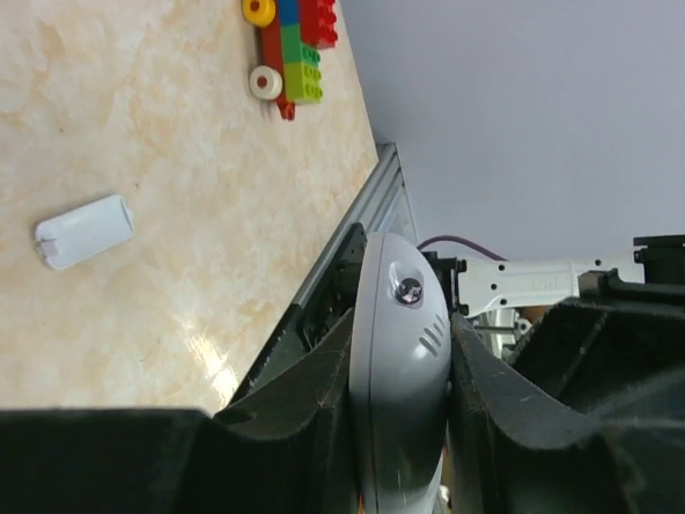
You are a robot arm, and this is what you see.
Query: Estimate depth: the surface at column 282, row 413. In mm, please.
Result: ~77 mm
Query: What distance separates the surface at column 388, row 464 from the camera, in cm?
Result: ~9.8 cm
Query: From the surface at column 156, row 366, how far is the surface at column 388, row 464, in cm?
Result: ~29.0 cm
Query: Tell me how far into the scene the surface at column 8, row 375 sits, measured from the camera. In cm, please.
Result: ~26.8 cm
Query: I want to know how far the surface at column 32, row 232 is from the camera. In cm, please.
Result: ~28.1 cm
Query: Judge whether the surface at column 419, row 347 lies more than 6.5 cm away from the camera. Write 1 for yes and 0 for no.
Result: 1
